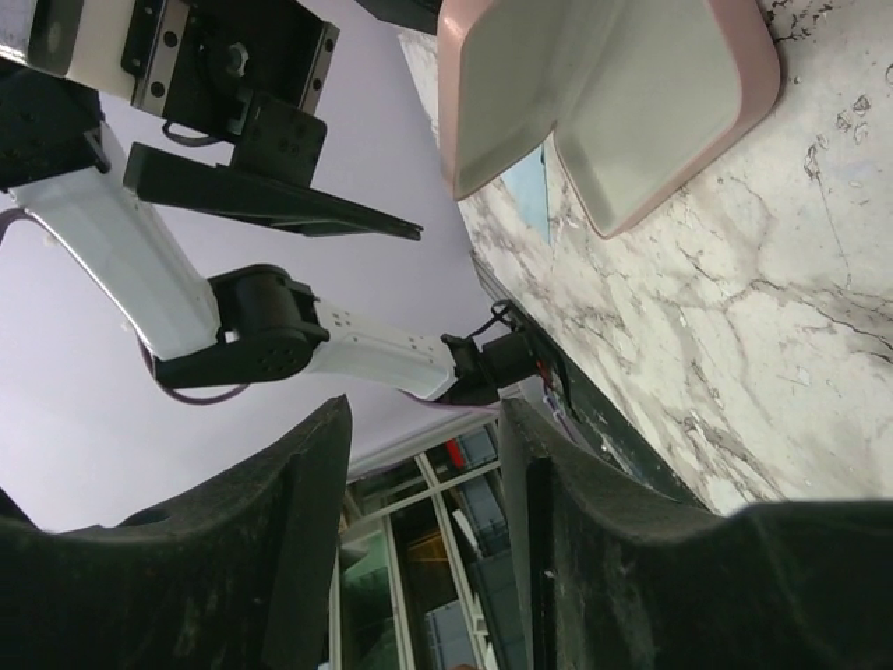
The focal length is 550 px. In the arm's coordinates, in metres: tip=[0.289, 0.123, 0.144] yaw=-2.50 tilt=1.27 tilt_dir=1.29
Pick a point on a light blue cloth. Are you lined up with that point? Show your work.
Light blue cloth: at (525, 177)
Going straight down, the gripper lands at: (860, 230)
Offset right in the picture ~ -0.131 m
Offset up in the picture ~ -0.289 m, ignoring height (the point only appears above the landing spot because of the viewpoint)
Picture right, in the arm's axes = (cos(yaw), sin(yaw)) = (cos(-2.50), sin(-2.50)) = (-0.801, -0.598)
Picture up, in the arm's axes = (-sin(yaw), cos(yaw)) = (0.598, -0.801)
Move = offset right * picture right + offset up * picture up = -0.131 * (-0.801, -0.598) + (-0.289) * (0.598, -0.801) = (-0.068, 0.310) m
Goal = tip + move = (0.289, 0.123) + (-0.068, 0.310) = (0.221, 0.433) m
Distance to move = sqrt((-0.068)**2 + 0.310**2) = 0.317 m
Lined up (within 0.02 m)? 0.317 >= 0.02, so no
